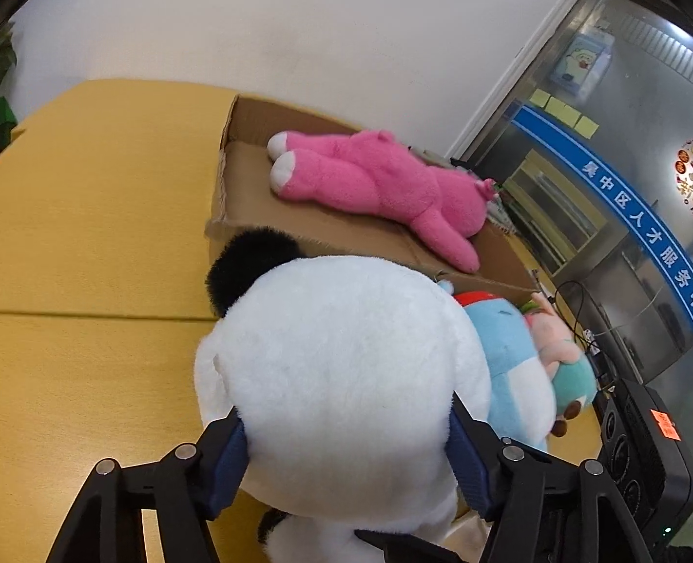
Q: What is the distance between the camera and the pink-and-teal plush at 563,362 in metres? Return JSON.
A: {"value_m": 0.282}
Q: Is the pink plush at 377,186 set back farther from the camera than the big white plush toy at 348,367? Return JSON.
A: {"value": true}
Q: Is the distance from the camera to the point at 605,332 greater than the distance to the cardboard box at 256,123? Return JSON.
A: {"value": true}
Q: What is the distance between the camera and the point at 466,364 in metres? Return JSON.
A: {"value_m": 0.110}
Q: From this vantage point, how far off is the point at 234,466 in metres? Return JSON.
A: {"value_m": 0.074}
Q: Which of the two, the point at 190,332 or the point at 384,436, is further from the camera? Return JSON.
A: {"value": "point at 190,332"}
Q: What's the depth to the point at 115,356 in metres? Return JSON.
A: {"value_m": 0.144}
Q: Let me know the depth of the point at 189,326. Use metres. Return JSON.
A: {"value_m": 0.186}
